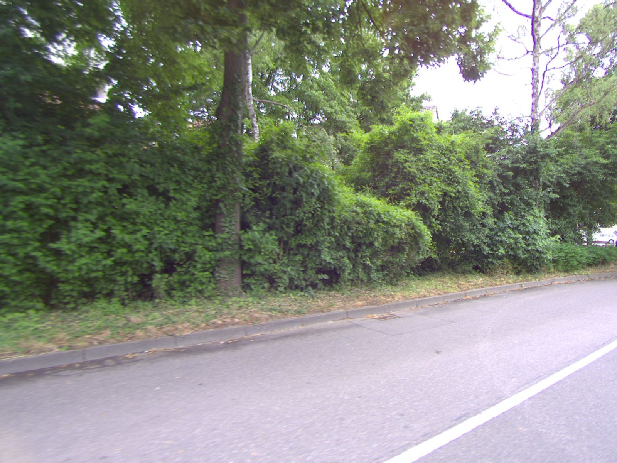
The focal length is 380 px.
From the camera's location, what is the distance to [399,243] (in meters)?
9.18

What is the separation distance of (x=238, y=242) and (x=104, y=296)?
2.17 m

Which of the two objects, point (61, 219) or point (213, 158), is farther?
point (213, 158)

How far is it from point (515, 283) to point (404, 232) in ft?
15.0

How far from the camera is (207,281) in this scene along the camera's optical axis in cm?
654

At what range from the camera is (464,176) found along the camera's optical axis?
10.1 m

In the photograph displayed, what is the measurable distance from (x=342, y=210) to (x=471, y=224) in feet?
15.7

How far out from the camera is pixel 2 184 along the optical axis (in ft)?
16.5

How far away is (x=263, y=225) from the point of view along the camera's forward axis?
7223 millimetres

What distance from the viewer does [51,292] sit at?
18.9 feet

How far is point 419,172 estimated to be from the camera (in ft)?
32.2

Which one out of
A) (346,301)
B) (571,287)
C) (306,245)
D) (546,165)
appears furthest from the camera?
(546,165)

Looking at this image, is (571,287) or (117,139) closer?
(117,139)

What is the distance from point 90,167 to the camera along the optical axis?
5.36m

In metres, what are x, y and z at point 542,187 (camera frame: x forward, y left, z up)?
(13.02, -8.36, 1.50)

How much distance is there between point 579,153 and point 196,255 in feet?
50.4

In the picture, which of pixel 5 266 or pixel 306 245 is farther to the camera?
pixel 306 245

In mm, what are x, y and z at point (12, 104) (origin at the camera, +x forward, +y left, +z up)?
(4989, 3653, 1509)

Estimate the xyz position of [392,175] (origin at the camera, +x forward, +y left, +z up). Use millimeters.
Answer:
(10318, -2321, 1486)

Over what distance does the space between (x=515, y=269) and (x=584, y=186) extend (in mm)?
5816

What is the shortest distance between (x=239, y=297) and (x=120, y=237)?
2068 mm

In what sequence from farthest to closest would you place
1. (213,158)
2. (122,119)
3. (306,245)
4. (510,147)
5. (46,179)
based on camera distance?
(510,147), (306,245), (213,158), (122,119), (46,179)

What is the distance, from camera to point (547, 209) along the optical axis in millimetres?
14857
